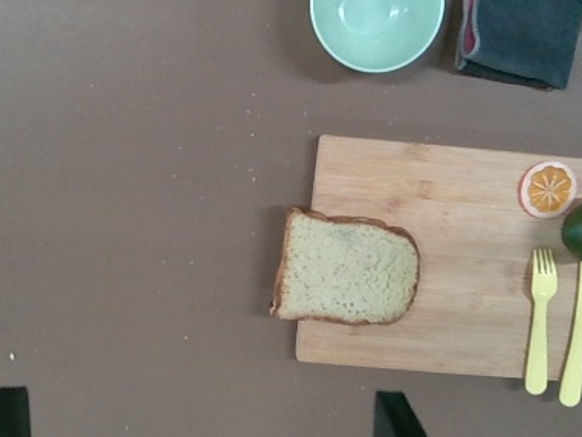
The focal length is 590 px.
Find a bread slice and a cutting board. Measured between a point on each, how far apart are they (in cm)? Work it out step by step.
Bread slice: pixel (350, 268), depth ≈ 58.8 cm
Cutting board: pixel (448, 194), depth ≈ 59.5 cm
Difference across the image ≈ 12.4 cm
Depth difference = 59.5 - 58.8 = 0.7 cm
Distance = √(difference across the image² + depth difference²) = √(12.4² + 0.7²) = 12.4 cm
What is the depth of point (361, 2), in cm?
55.8
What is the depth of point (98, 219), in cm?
61.1
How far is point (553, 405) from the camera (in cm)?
64.7
